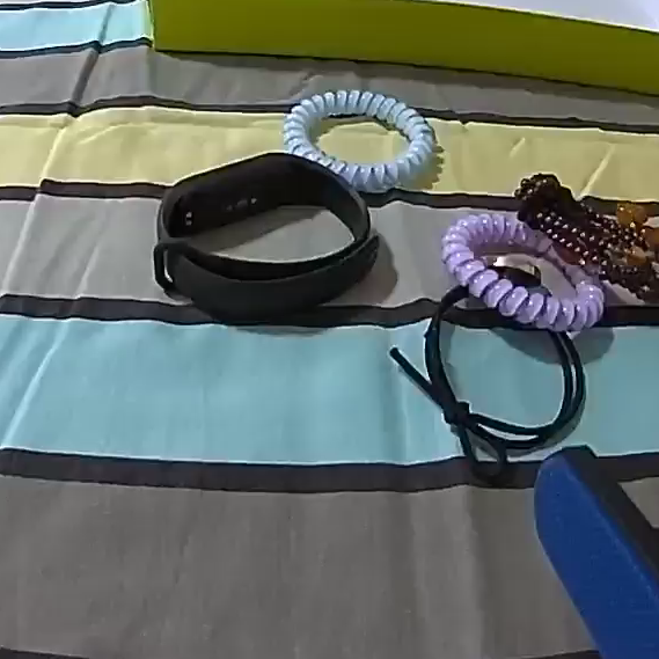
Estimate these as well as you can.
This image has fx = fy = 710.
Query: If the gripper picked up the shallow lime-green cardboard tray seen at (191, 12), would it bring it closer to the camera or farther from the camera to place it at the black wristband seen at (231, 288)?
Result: Closer.
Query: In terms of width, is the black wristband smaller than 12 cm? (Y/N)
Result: Y.
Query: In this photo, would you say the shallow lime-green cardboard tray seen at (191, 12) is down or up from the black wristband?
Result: Up.
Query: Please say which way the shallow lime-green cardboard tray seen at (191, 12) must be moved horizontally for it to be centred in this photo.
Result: Right.
